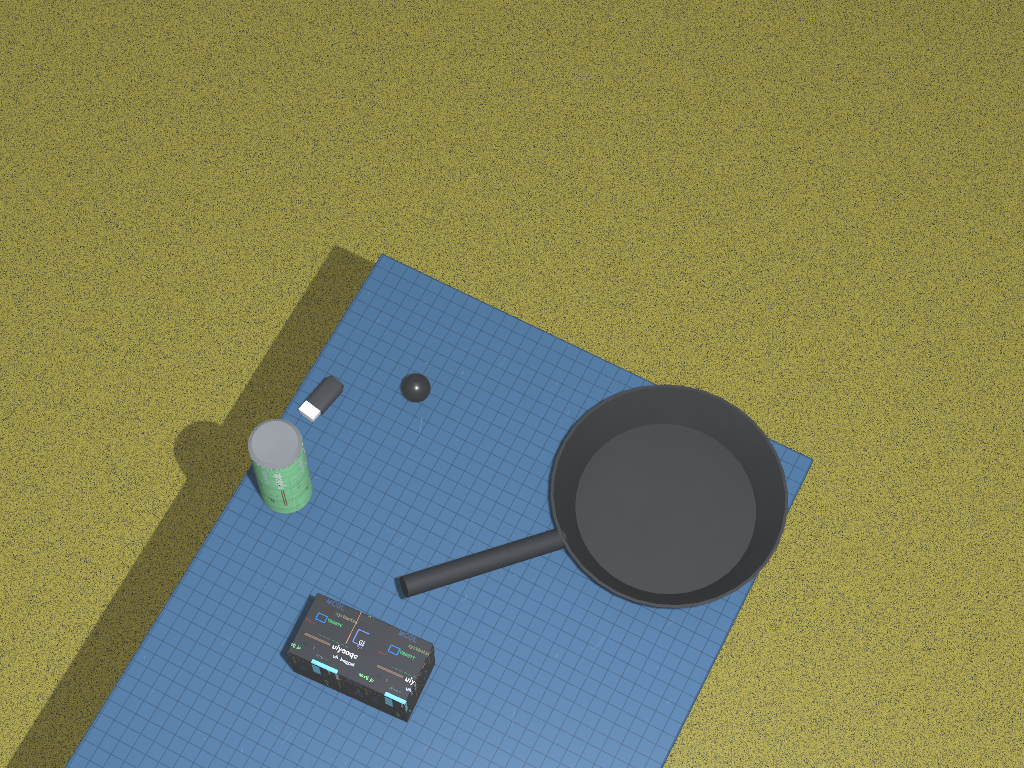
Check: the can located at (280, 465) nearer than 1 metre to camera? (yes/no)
no
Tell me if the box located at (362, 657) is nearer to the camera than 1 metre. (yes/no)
no
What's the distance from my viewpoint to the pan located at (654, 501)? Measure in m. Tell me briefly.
2.02 metres or so.
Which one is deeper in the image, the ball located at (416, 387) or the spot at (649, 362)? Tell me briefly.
The spot at (649, 362) is the more distant one.
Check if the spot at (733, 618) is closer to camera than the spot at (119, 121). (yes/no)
yes
